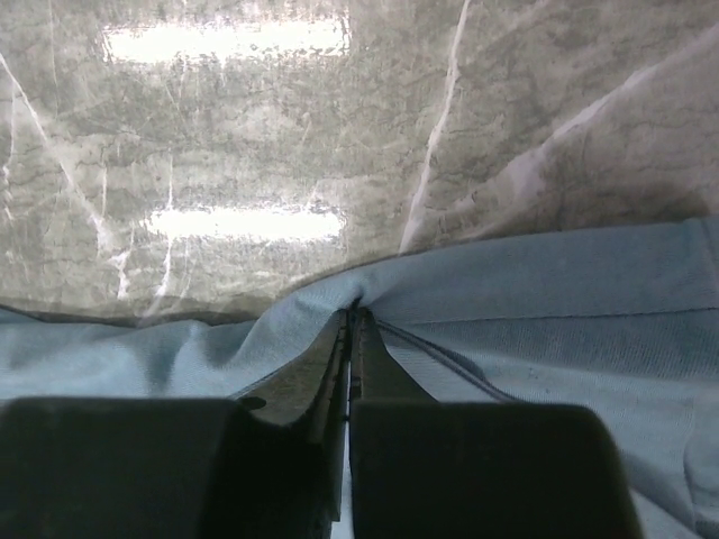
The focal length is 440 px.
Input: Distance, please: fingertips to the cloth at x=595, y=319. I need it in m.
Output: I'd put it at 0.076 m.
